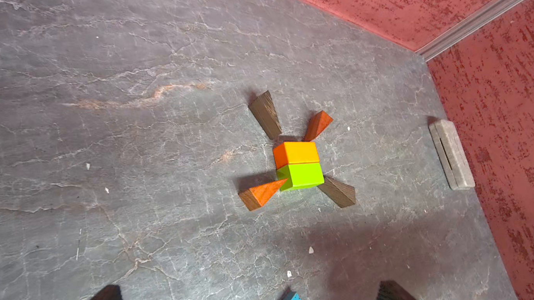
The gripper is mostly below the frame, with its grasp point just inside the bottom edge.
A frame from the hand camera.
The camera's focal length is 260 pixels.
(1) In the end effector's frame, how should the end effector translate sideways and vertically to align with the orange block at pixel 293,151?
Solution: Right: 6.1 centimetres, then down: 8.3 centimetres.
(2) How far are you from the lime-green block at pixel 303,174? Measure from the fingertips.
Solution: 27.9 centimetres.
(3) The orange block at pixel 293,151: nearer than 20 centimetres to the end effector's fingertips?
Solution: No.
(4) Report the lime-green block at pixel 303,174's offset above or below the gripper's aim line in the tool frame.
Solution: Down: 10.7 centimetres.
